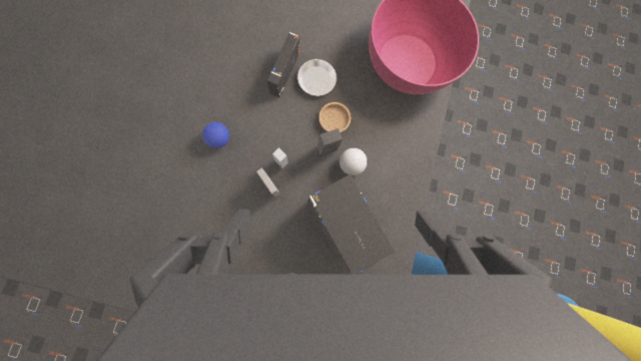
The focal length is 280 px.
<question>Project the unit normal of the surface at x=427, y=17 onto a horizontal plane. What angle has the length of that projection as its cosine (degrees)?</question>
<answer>27</answer>
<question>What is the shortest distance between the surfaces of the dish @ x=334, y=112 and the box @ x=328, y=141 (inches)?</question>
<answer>0.4</answer>
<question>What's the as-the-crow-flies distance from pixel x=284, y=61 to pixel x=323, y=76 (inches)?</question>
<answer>3.0</answer>
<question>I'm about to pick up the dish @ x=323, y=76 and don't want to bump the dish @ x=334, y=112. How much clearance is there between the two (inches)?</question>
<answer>0.7</answer>
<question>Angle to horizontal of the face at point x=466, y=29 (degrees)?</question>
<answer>84</answer>
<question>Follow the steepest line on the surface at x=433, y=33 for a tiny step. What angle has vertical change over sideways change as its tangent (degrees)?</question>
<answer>52</answer>
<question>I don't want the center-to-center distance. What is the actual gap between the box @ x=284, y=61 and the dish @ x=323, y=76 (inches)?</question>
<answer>0.5</answer>
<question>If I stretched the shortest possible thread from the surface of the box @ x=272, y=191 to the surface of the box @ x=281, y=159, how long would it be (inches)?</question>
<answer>1.0</answer>
